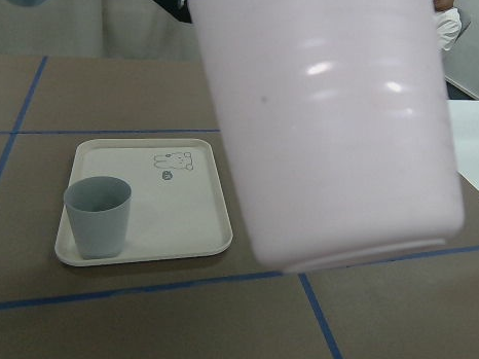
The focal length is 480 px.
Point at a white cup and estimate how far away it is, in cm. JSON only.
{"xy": [96, 201], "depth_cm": 60.7}
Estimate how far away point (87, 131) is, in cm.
87.6
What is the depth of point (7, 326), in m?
0.49
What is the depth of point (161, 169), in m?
0.80
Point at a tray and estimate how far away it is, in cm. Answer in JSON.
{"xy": [178, 213], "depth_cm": 70.0}
